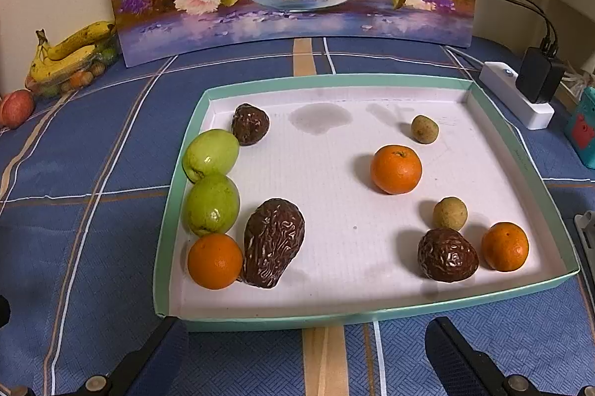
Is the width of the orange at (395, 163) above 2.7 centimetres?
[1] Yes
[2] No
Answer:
1
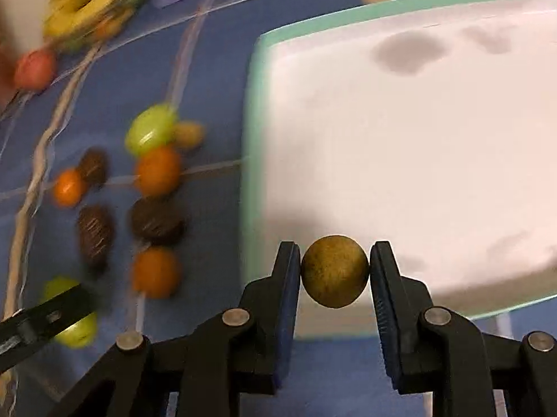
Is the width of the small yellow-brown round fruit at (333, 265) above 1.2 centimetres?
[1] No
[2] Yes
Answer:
2
